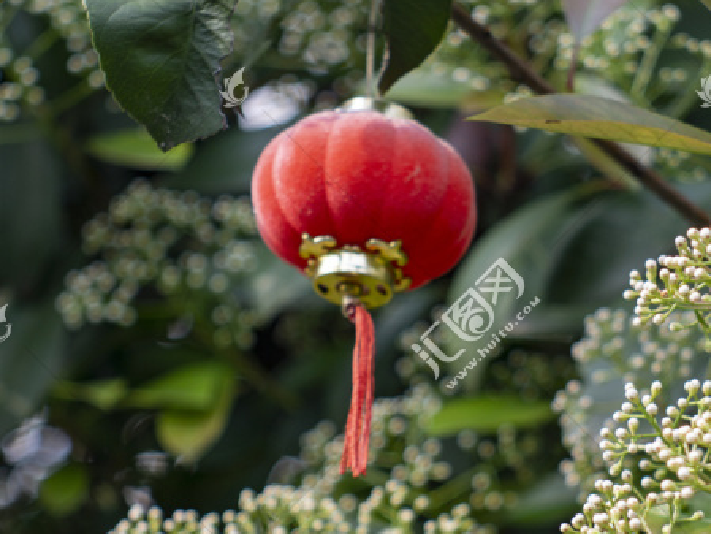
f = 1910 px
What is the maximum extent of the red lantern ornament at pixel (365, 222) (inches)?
Maybe 3.8 inches.
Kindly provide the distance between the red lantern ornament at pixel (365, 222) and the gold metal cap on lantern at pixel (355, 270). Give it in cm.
Somewhere around 1.4 centimetres.
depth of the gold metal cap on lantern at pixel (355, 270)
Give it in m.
Around 0.500 metres.
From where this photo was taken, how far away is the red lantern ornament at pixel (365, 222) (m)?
0.495 metres or so.
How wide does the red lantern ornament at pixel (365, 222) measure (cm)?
Around 5.7 centimetres, I'd say.
